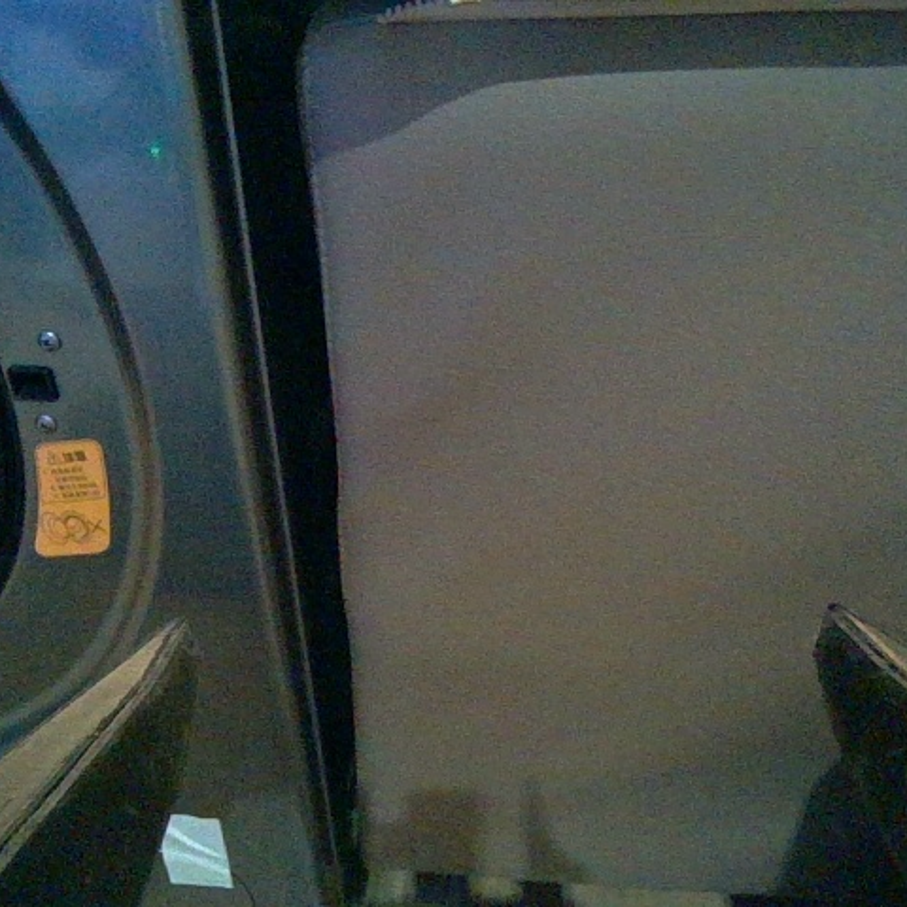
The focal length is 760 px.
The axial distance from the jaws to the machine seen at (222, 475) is 19.6 cm.
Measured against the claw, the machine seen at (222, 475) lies left.
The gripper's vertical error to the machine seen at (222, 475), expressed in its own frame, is 9.4 cm down.
